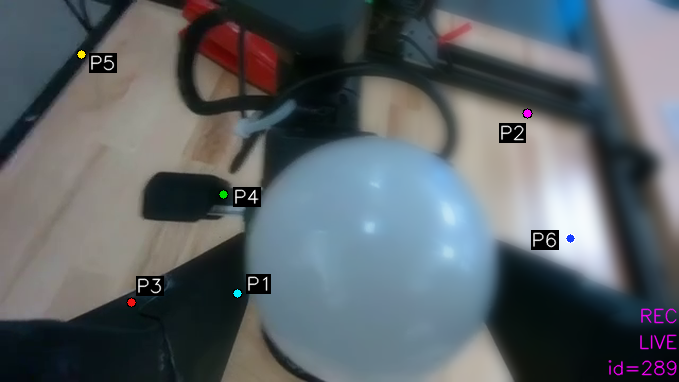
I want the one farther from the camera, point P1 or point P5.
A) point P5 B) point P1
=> A
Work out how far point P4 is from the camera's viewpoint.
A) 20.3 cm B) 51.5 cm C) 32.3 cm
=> A
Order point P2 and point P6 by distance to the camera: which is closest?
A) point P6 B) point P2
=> A
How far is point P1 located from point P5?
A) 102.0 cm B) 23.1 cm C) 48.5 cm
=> C
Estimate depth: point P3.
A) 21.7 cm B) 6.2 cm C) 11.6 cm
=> B
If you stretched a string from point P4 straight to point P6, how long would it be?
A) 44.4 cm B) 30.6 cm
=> A
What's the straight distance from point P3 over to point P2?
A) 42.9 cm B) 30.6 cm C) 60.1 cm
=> C
